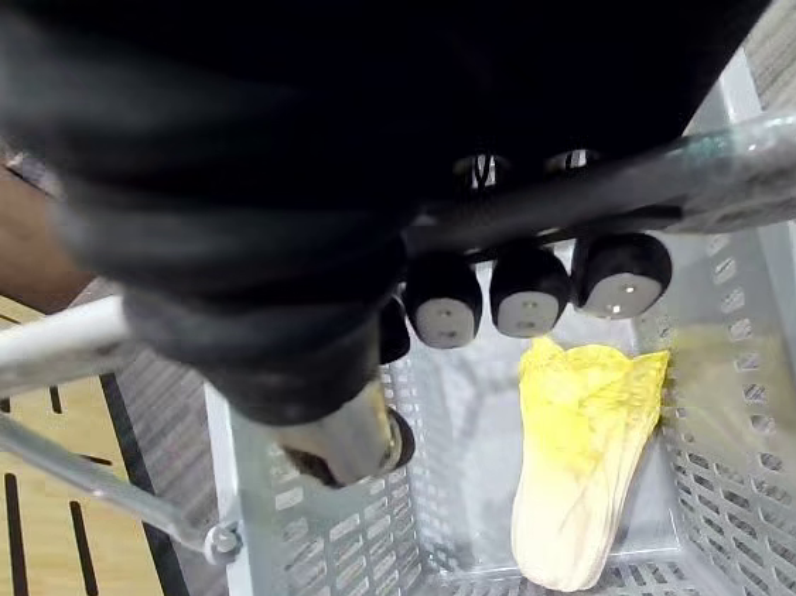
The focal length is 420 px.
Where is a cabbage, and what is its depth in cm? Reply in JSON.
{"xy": [578, 451], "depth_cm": 30.5}
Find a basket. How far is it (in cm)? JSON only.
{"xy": [304, 567], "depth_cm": 23.0}
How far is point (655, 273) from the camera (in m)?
0.083
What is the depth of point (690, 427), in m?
0.264
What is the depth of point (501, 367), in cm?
36.3
